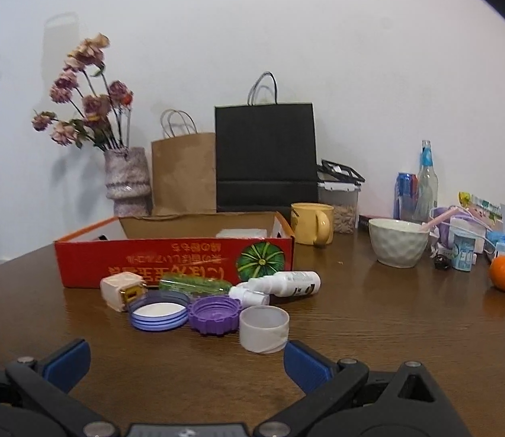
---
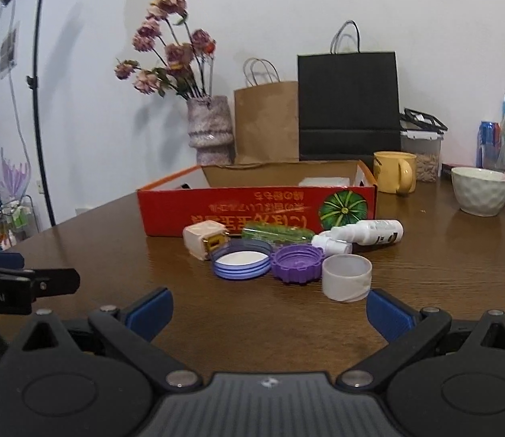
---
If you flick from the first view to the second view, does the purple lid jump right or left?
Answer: Right
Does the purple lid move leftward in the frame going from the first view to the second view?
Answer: No
